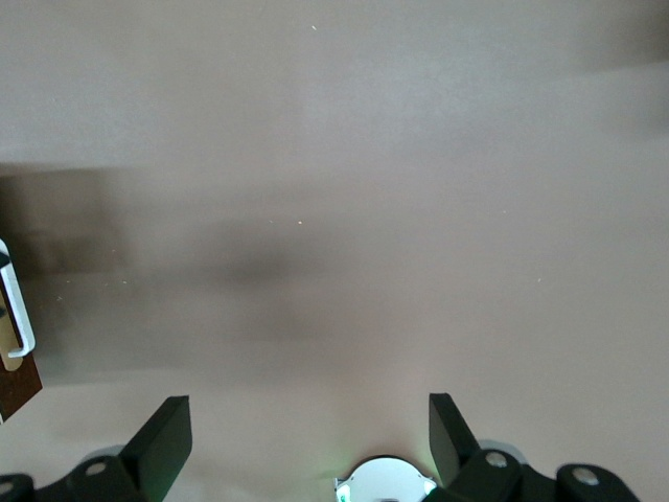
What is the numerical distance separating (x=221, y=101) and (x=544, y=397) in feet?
2.361

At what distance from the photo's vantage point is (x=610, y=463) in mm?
735

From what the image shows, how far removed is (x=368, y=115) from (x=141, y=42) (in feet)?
1.103

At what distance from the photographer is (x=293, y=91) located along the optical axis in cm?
57.5

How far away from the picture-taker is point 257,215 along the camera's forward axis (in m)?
0.631

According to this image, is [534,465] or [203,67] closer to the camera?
[203,67]

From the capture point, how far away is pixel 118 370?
72.7cm

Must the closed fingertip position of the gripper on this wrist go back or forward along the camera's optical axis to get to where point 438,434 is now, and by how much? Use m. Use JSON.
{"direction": "back", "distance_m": 0.018}

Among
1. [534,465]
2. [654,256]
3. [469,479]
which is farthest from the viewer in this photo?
[534,465]

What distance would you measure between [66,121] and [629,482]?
3.755 feet

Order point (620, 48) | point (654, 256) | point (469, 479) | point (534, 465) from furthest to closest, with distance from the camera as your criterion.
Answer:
point (534, 465), point (654, 256), point (620, 48), point (469, 479)

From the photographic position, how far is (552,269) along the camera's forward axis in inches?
24.94

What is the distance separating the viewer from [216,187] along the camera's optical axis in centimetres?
62.1

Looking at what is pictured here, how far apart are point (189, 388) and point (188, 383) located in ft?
0.036

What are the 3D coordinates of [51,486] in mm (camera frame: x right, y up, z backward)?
(-75, -61, -105)

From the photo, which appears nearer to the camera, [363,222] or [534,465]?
[363,222]

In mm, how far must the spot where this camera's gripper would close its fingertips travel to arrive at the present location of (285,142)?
491

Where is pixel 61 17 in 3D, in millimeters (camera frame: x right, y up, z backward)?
(-385, 329, -560)

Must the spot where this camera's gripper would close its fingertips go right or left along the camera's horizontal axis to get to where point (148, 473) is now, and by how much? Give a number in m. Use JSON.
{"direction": "left", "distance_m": 0.044}

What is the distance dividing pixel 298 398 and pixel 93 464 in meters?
0.656

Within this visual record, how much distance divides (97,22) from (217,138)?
0.223m

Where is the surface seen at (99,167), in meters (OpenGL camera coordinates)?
(-0.367, 0.131, -0.620)

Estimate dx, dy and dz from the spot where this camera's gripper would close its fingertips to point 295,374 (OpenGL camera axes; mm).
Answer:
(-63, -155, -547)

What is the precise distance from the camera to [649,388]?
687 millimetres

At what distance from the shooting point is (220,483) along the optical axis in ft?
2.598

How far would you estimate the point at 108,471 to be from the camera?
10.1 centimetres
